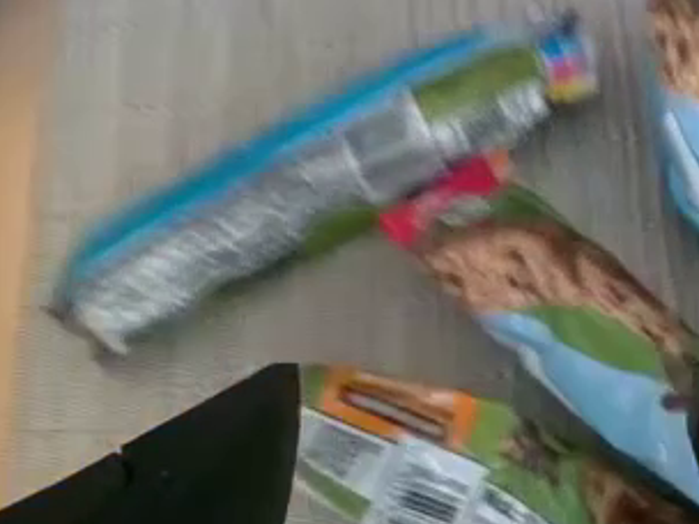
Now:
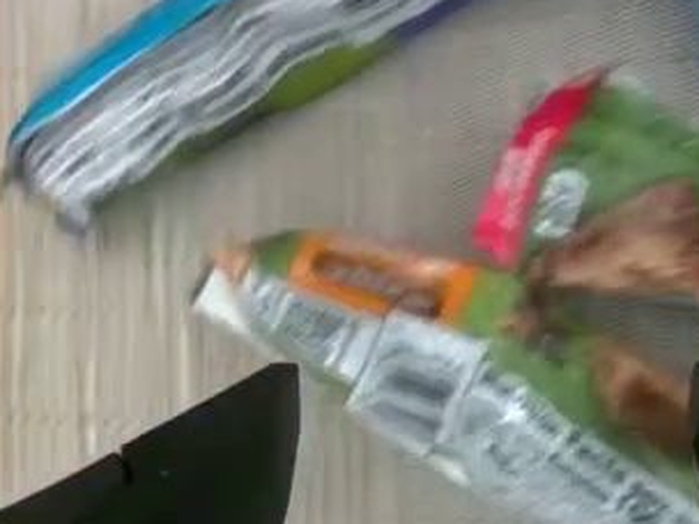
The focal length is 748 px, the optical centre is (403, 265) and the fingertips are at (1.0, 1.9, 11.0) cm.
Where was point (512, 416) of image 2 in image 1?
out of view
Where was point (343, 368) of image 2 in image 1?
[360, 489]
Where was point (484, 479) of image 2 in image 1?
out of view
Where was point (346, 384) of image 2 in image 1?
[360, 504]
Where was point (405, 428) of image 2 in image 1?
out of view
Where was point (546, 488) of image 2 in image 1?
out of view
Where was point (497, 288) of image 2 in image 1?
[495, 417]
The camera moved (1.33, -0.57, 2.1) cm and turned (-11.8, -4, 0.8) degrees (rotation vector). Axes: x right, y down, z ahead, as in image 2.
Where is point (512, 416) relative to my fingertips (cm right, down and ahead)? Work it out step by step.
Same point in image 1: out of view, so can't triangulate
Depth by eye: about 12.9 cm
Right of the camera = (x - centre x) * depth / focal length = (512 - 403) * 12.9 / 748 = 1.9 cm
Down from the camera = (y - centre y) * depth / focal length = (416 - 265) * 12.9 / 748 = 2.6 cm
From the fingertips = (right, down, depth) - fingertips = (1.9, 2.6, 12.9) - (1.0, 1.9, 11.0) = (0.9, 0.7, 1.9) cm
Between the fingers? no
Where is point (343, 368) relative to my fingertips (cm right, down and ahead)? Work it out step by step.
Same point in image 1: (360, 489)
Lens distortion: small
With the camera's turn undone = (360, 489) rotated by (11.8, 4, -0.8) degrees = (415, 329)
Shift in x = 415 - 343 = 72 px
Pixels from centre = 415 - 403 = 12 px
Depth = (focal length * move right - pixels from centre * move ahead) / shift = (748 * 1.33 - 12 * 2.1) / 72 = (994.84 - 25.2) / 72 = 969.64 / 72 = 13.5 cm
Right of the camera = (x - centre x) * depth / focal length = (343 - 403) * 13.5 / 748 = -1.1 cm
Down from the camera = (y - centre y) * depth / focal length = (368 - 265) * 13.5 / 748 = 1.9 cm
From the fingertips = (right, down, depth) - fingertips = (-1.1, 1.9, 13.5) - (1.0, 1.9, 11.0) = (-2.1, 0.0, 2.5) cm
Between the fingers? no
